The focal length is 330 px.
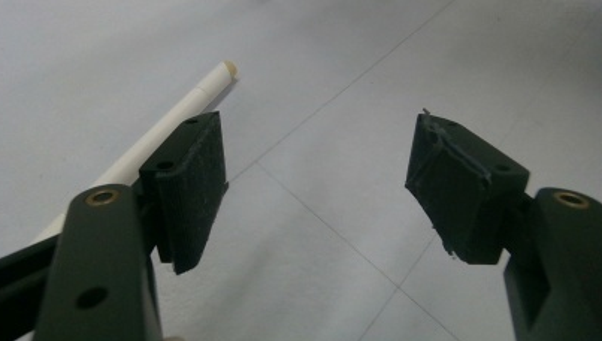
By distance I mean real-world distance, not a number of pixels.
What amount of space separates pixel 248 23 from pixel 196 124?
16.0cm

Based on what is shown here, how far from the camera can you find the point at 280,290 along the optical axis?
14.1 centimetres

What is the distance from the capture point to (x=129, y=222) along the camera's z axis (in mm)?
68

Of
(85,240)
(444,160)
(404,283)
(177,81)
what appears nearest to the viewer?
(85,240)

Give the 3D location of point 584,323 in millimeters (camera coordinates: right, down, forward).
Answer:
(44, 24, 51)

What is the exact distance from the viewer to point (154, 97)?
190 mm

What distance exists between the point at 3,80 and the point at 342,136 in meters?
0.203

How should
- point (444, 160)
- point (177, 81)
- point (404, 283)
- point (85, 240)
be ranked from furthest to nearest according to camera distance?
point (177, 81)
point (404, 283)
point (444, 160)
point (85, 240)

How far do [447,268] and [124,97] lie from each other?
0.197 metres

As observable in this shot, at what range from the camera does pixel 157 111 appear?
185mm

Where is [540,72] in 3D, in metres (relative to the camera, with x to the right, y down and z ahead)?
(0.168, -0.069, 0.228)

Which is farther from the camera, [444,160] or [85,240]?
[444,160]

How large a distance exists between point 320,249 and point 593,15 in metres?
0.307

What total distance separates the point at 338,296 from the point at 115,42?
8.23 inches

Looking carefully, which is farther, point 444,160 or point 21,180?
point 21,180

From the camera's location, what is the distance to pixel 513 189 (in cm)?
7.6

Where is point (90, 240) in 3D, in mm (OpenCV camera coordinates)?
(-42, 14, 64)

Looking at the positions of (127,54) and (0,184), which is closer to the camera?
(0,184)

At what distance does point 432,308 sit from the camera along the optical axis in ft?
0.467

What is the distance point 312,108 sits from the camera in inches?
7.66

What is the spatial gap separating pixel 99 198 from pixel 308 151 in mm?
115

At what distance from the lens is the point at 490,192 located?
0.248 feet

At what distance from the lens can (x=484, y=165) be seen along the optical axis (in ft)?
0.256
